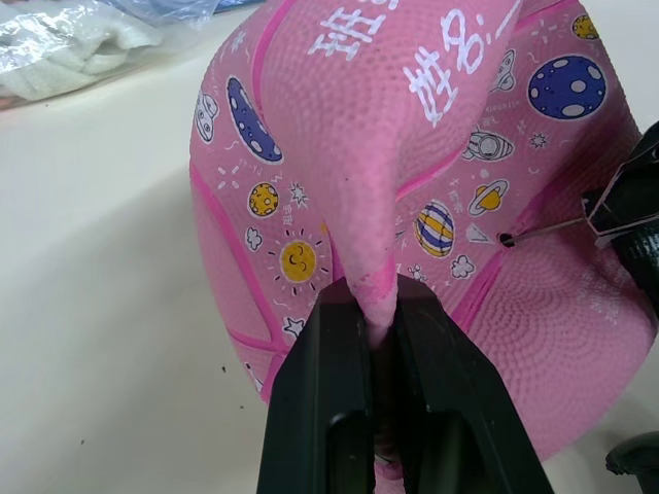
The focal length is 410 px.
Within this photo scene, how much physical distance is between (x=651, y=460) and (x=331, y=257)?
0.168 m

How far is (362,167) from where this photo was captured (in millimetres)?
70

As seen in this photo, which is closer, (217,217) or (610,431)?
(217,217)

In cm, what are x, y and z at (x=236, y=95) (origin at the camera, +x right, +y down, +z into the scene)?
(-2.6, -4.4, 11.7)

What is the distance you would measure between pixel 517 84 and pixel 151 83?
0.322 meters

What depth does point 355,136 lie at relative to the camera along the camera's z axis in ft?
0.233

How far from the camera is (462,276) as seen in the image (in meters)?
0.139

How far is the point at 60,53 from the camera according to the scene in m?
0.337

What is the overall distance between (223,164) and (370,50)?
0.070 meters

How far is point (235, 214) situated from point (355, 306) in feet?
0.243

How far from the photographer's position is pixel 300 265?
119 millimetres

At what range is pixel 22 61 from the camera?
1.073ft

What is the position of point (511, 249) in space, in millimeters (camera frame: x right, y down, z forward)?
(66, 1, 143)

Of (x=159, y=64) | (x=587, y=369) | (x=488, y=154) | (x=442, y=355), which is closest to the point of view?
(x=442, y=355)

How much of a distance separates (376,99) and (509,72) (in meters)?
0.105

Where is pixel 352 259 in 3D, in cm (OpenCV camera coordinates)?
(0.4, 0.2, 7.0)

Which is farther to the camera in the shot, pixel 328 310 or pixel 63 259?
pixel 63 259

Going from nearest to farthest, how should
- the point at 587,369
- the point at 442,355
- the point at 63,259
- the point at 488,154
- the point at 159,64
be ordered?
the point at 442,355, the point at 587,369, the point at 488,154, the point at 63,259, the point at 159,64

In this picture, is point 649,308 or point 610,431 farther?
point 610,431

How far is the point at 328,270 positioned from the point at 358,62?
0.056m

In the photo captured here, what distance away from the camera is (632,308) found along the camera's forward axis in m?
0.123

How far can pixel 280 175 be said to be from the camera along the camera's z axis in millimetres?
119

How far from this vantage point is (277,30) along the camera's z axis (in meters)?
0.091
